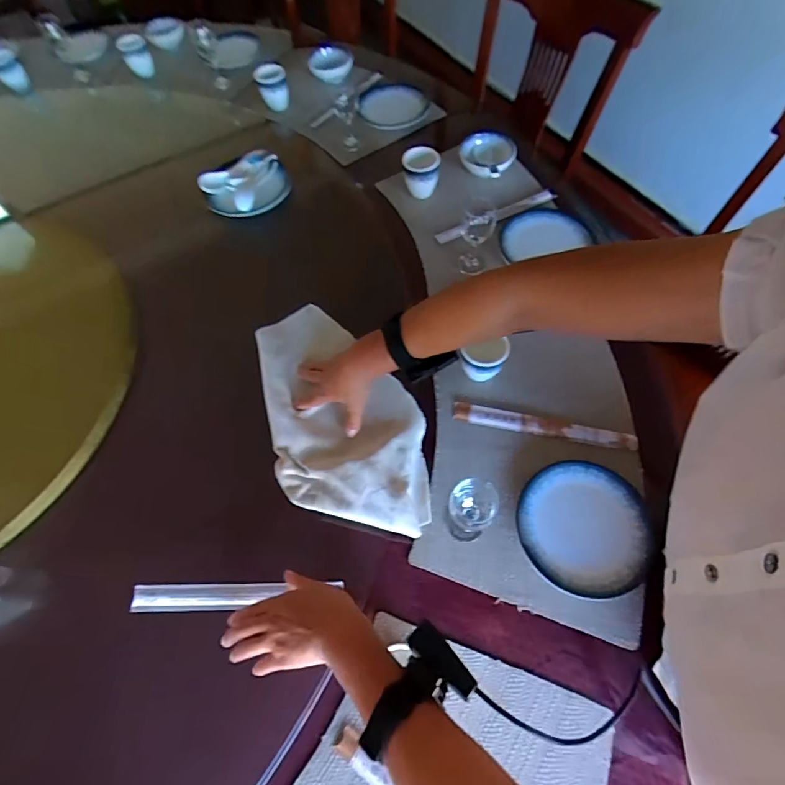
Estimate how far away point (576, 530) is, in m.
0.592
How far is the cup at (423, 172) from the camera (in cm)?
88.1
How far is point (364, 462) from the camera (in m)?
0.647
